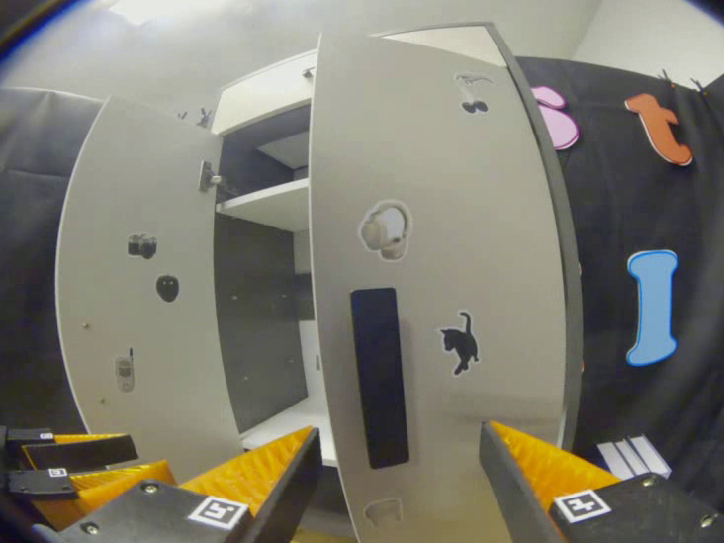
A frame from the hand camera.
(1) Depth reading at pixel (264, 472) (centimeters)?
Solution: 9.7
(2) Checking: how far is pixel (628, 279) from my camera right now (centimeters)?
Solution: 51.8
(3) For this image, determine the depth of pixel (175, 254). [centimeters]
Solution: 42.5
